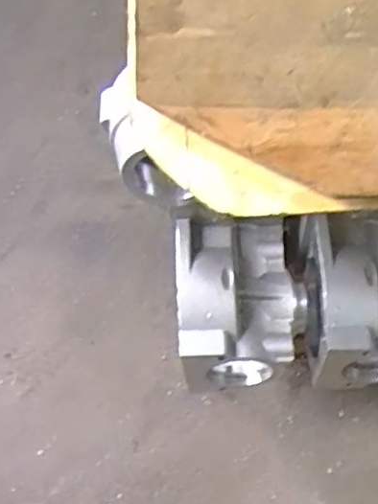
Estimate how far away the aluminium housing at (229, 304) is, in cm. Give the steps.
Opposite edges: (236, 222), (236, 386)
Real span ≈ 19.4 cm
Span in pixels = 386 - 222 = 164 px
Focal length ≈ 640 px
Distance = focal length * real span / span in pixels = 640 * 19.4 / 164 = 75.7 cm
